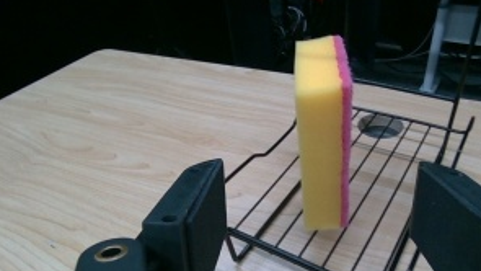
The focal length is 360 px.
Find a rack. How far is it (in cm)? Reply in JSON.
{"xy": [366, 253], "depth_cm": 27.1}
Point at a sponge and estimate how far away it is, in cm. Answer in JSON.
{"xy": [322, 71], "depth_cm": 19.2}
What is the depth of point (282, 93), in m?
0.470
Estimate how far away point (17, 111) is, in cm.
50.3
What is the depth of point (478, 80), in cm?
168.0
